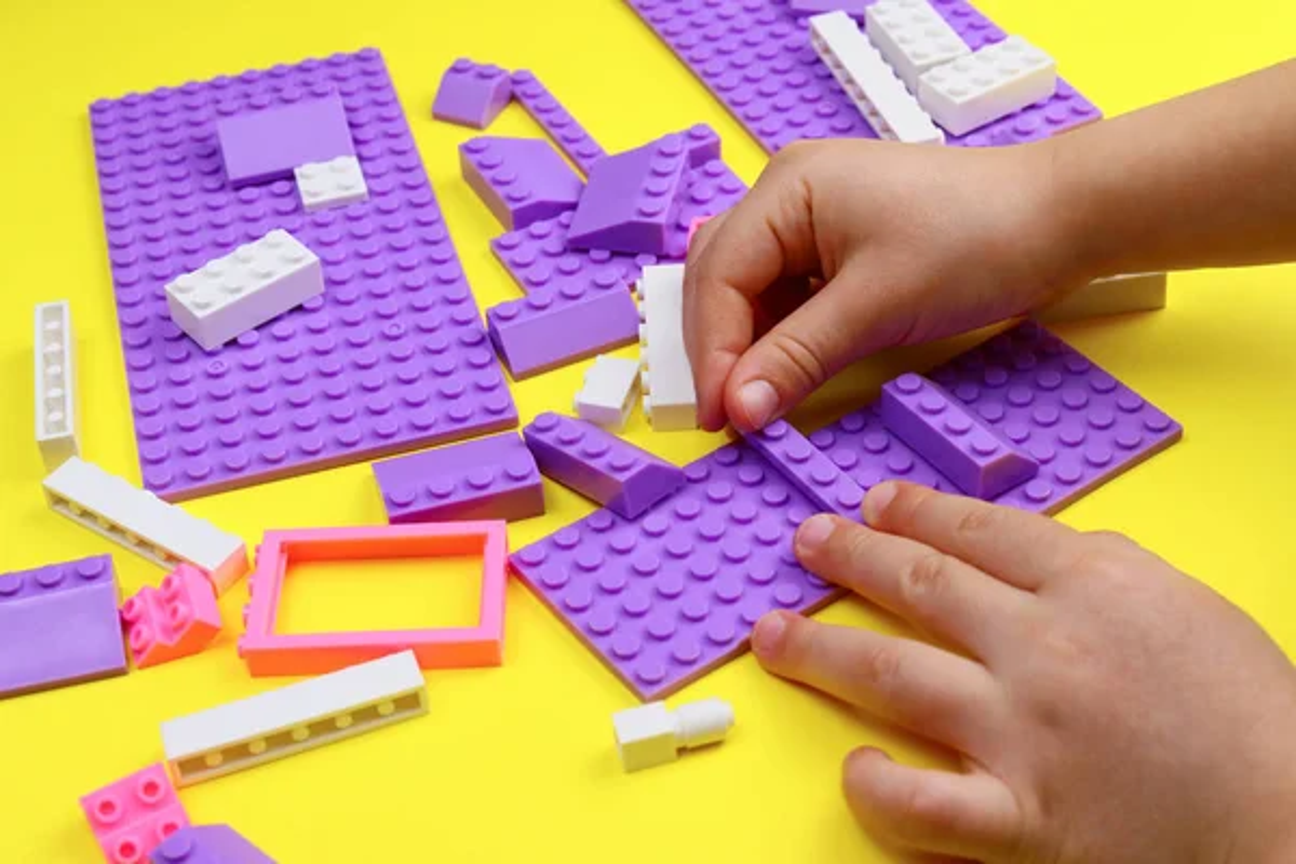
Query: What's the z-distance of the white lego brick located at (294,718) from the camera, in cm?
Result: ~42cm
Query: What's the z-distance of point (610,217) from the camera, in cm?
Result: ~52cm
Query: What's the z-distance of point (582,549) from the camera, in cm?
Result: ~45cm
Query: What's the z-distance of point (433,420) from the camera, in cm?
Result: ~48cm
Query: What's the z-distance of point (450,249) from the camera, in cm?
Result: ~52cm
